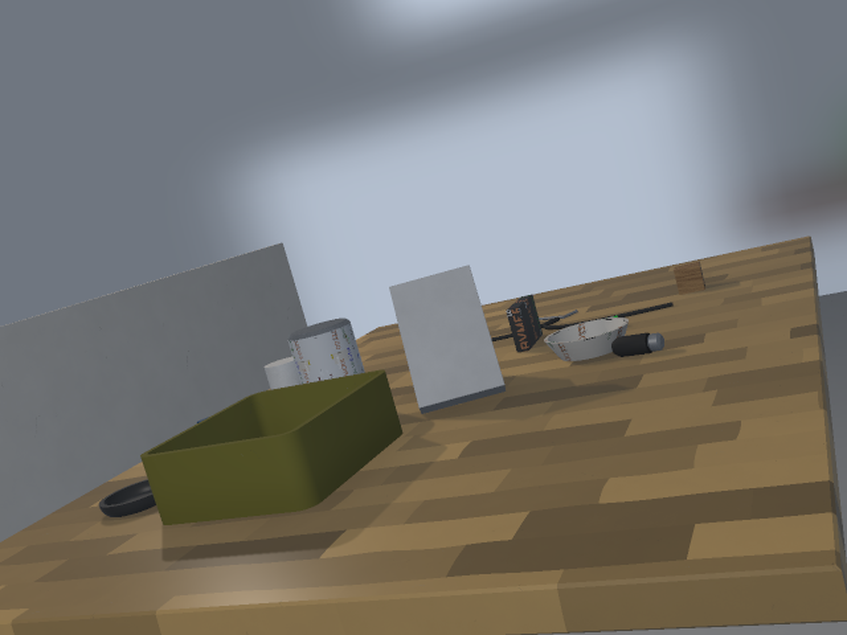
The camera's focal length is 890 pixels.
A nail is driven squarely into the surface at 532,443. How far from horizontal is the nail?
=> About 90 deg
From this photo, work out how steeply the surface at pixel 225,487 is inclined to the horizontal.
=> About 90 deg
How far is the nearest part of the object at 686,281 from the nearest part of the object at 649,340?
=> About 0.282 metres
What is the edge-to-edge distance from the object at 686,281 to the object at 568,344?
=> About 0.201 metres
